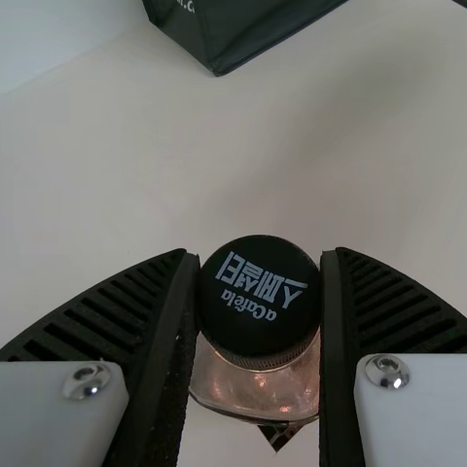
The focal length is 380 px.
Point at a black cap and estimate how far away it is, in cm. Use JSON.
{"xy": [259, 297], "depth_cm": 11.4}
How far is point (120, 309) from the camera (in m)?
0.094
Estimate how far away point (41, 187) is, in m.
0.338
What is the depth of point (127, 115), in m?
0.374
